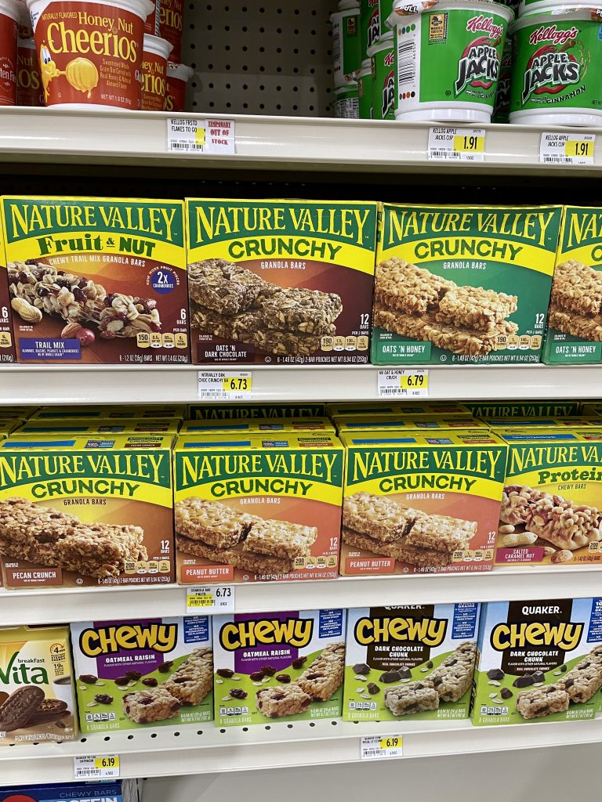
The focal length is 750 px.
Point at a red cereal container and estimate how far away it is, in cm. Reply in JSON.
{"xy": [154, 73], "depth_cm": 76.0}
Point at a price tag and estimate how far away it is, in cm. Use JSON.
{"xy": [200, 135], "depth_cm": 67.7}
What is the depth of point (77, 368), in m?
0.721
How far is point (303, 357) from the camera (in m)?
0.749
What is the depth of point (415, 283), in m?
0.743
